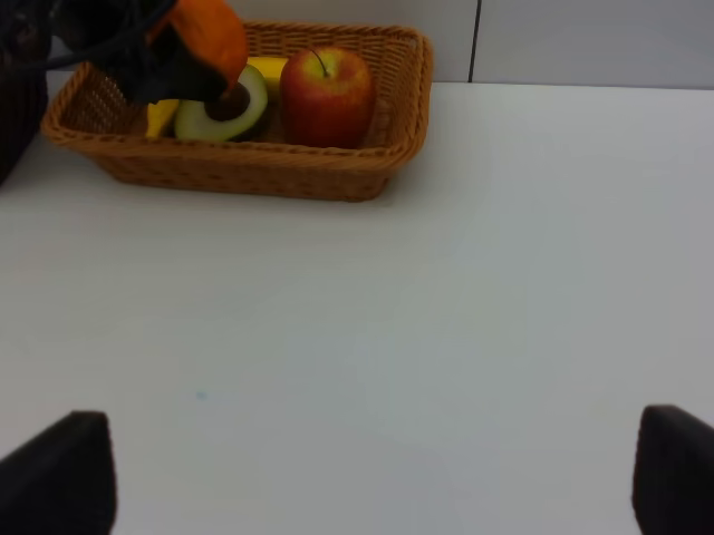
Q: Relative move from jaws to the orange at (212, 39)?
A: 9.3 cm left / 3.7 cm up / 40.9 cm forward
